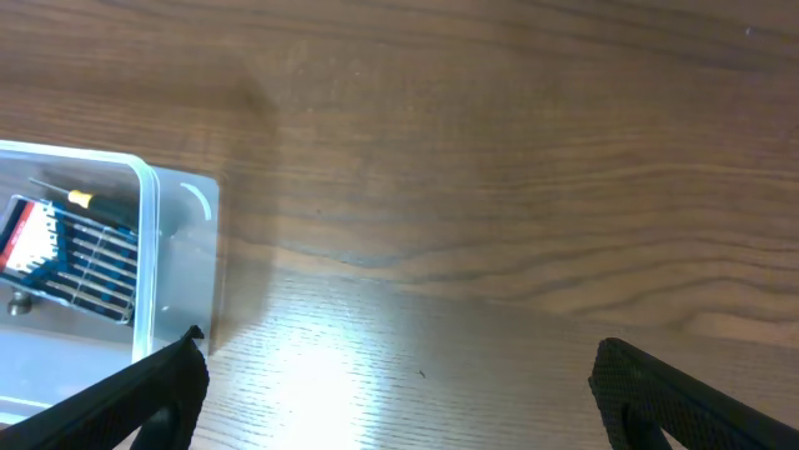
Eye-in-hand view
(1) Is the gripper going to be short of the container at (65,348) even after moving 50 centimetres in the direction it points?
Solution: no
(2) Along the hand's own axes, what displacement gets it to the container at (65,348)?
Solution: left 30.8 centimetres, then down 18.9 centimetres, then forward 21.6 centimetres
